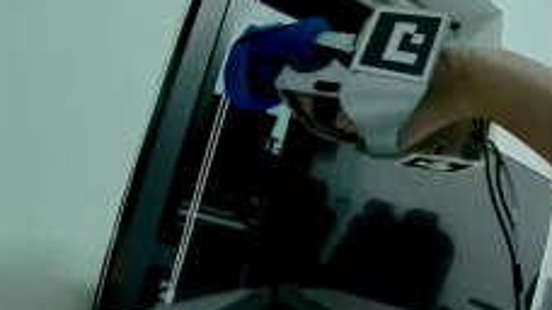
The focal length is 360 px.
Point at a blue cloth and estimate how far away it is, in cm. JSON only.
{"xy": [269, 49], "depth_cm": 32.2}
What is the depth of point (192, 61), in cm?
80.6
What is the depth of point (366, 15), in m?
1.060
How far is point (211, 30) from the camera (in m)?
0.835
